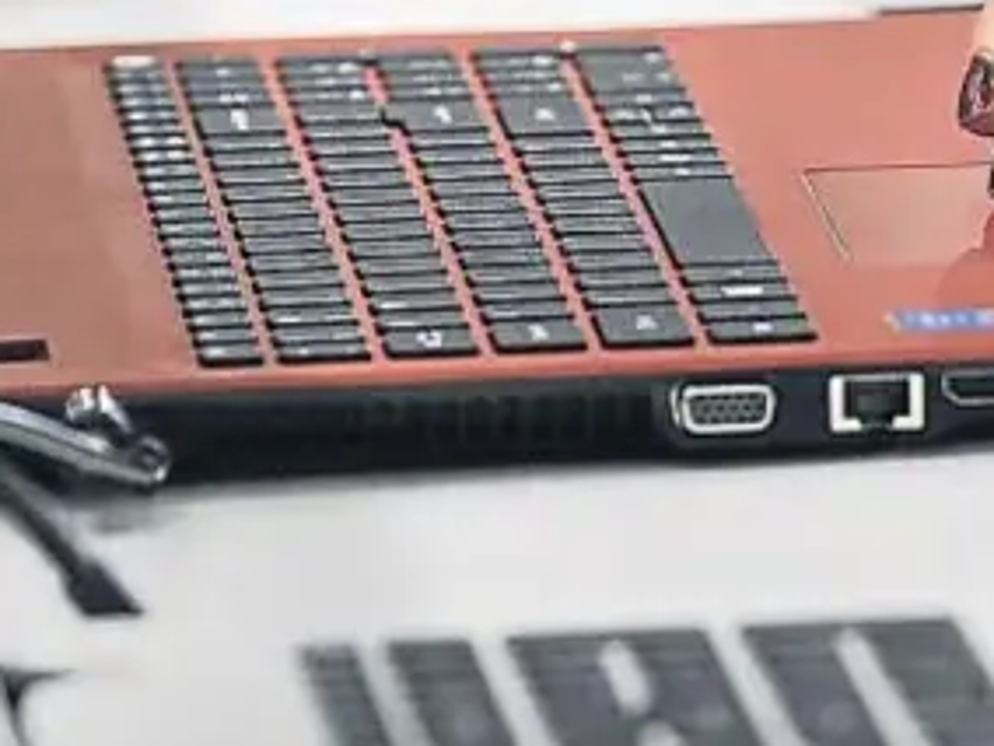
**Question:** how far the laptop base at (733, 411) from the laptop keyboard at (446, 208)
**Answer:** Approx. 0.07 metres

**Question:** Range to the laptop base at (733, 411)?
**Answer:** Approx. 1.20 metres

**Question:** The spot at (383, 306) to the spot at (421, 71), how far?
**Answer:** Approx. 0.10 metres

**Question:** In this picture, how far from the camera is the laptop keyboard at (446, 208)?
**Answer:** Approx. 1.25 metres

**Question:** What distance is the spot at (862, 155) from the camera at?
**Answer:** Approx. 1.29 metres

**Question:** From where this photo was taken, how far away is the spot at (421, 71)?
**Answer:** Approx. 1.31 metres

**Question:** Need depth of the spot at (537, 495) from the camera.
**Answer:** Approx. 1.19 metres

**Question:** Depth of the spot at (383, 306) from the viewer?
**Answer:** Approx. 1.21 metres

